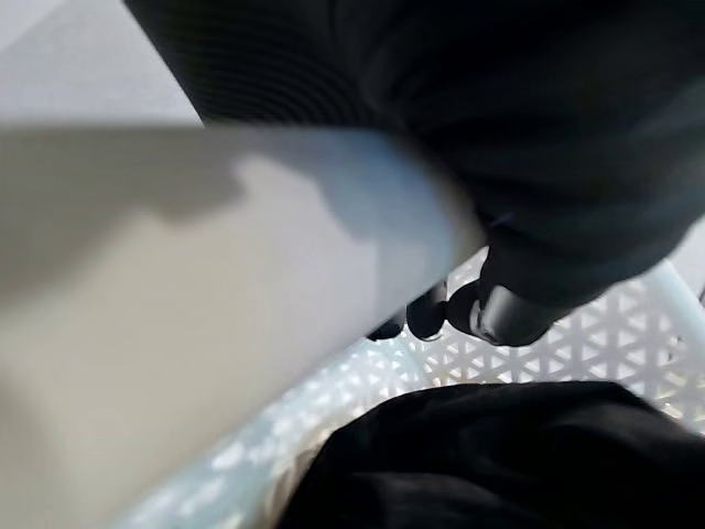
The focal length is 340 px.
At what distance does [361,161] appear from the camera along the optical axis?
2.62 inches

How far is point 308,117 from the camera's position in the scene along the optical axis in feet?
0.227

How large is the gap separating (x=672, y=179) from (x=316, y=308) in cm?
6.0

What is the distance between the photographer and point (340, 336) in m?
0.072

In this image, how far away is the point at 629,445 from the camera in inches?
4.97

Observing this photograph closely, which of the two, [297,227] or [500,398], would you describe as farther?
[500,398]

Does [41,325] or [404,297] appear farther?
[404,297]

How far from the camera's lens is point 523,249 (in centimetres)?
7.6

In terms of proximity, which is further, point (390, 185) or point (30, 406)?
point (390, 185)

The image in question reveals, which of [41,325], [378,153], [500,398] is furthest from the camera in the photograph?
[500,398]

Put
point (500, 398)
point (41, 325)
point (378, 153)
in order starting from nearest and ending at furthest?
point (41, 325) < point (378, 153) < point (500, 398)

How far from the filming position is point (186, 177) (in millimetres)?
53

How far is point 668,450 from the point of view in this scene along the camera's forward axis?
12.1cm

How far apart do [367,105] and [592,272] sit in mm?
56

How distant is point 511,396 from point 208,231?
161 millimetres

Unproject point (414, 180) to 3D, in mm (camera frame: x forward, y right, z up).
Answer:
(73, 12, 22)

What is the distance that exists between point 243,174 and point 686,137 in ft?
0.207

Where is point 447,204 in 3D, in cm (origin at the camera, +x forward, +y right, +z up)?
(7.9, 2.0, 1.8)

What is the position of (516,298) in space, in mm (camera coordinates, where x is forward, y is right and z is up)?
(88, 40, -4)

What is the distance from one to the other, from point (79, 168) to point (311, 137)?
0.034m

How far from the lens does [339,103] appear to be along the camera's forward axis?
0.213 ft

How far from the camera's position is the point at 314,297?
0.213 ft
